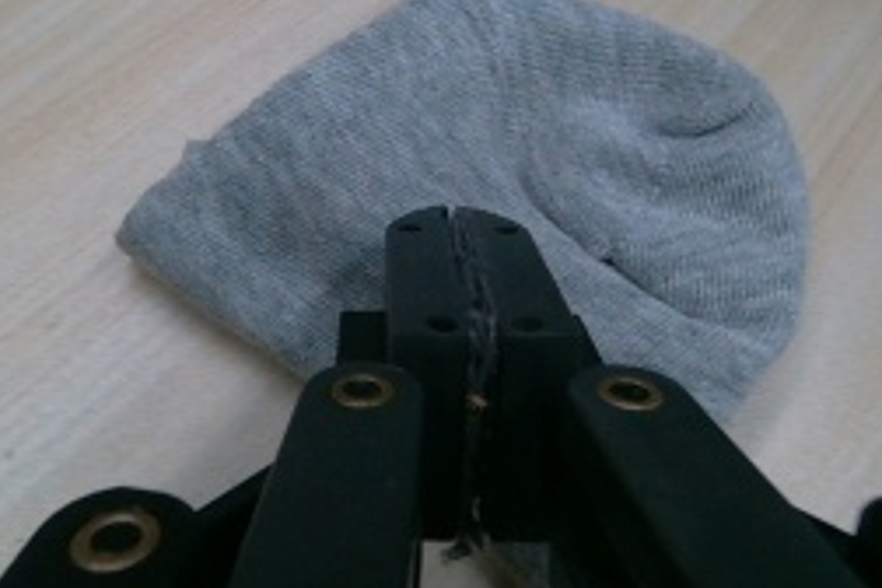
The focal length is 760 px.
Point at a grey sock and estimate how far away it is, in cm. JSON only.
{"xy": [519, 106], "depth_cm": 11.4}
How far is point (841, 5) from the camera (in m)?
0.159
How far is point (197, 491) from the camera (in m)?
0.103
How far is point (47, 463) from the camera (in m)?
0.104
